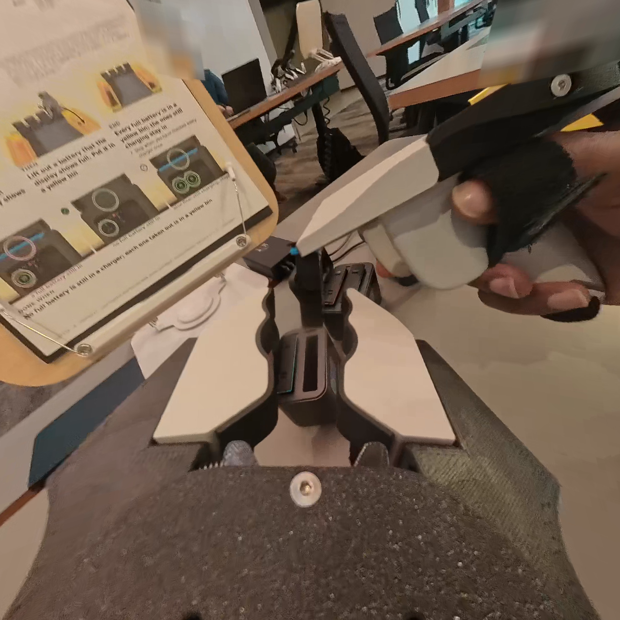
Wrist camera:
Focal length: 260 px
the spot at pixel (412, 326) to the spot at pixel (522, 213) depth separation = 0.185 meters
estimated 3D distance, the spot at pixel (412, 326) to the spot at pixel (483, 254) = 0.173 meters
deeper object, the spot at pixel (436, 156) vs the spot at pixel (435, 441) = the spot at pixel (436, 156)
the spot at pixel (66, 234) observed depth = 0.256 meters
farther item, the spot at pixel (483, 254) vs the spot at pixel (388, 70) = the spot at pixel (388, 70)
